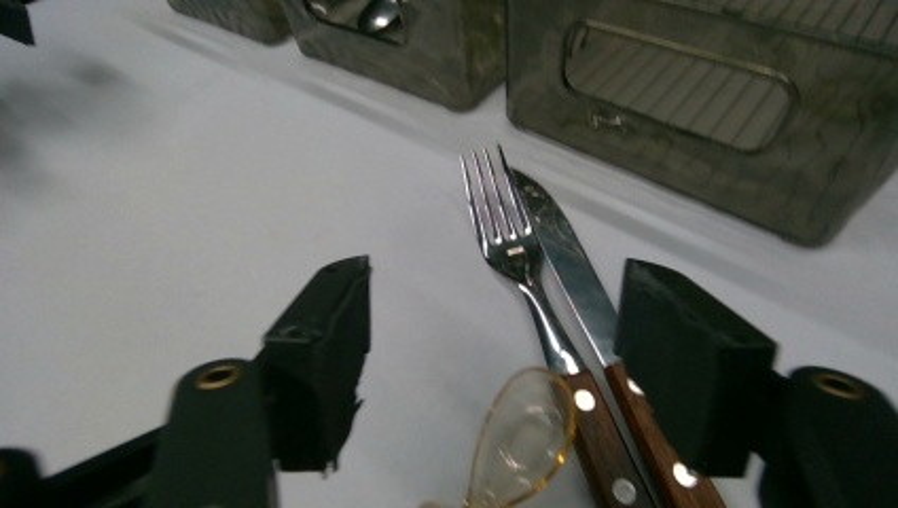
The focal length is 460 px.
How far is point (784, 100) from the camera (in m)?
0.145
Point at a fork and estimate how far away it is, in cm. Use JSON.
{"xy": [498, 216], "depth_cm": 20.2}
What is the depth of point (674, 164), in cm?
18.6
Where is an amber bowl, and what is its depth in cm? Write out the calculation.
Position in the image: (524, 434)
Edges: (480, 434), (550, 482)
Size in pixels = √((550 - 480)² + (482 - 434)²) = 85 px
Real size ≈ 2.5 cm
Distance = focal length × real size / size in pixels = 460 × 2.5 / 85 = 13.5 cm
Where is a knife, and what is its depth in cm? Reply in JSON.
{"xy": [566, 263], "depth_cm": 18.0}
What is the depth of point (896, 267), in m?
0.162
